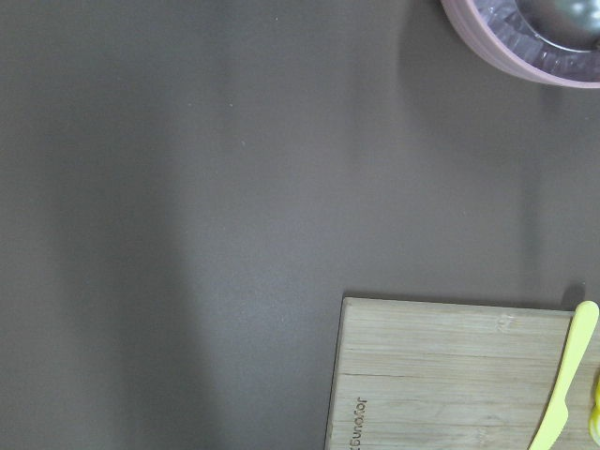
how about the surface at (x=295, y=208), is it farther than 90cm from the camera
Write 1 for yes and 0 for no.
0
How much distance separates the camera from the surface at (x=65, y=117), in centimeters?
33.3
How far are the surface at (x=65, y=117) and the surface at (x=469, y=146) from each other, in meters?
0.326
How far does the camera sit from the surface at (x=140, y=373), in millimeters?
374
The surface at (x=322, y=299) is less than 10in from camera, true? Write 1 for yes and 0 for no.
0
